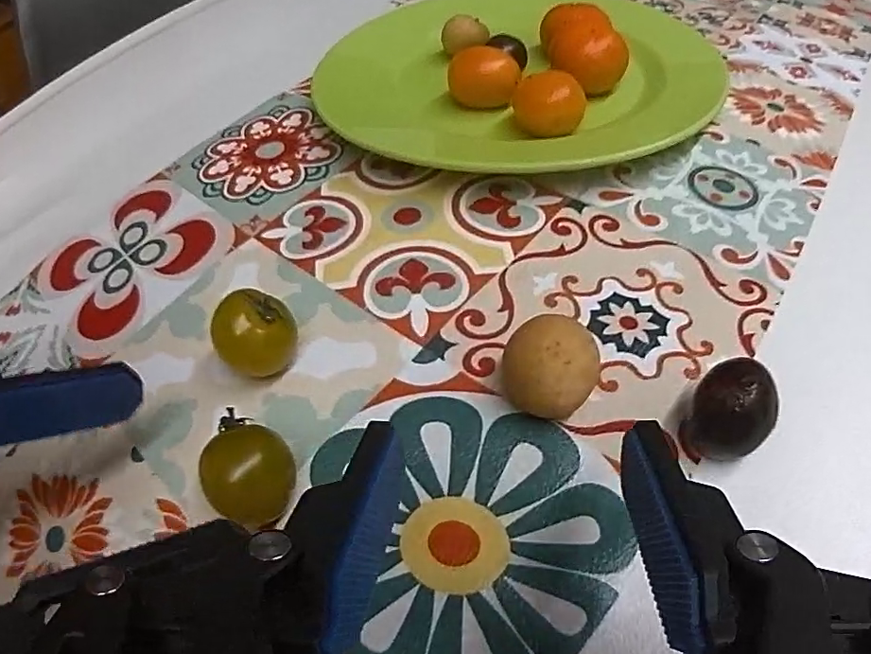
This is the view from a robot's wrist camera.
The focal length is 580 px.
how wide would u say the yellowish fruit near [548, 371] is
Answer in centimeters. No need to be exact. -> 3 cm.
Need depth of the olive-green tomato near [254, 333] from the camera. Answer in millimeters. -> 167 mm.
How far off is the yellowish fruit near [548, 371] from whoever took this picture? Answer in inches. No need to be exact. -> 6 in.
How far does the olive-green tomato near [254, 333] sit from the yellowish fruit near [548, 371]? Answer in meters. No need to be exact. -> 0.09 m.
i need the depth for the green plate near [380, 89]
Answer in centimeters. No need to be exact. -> 29 cm.
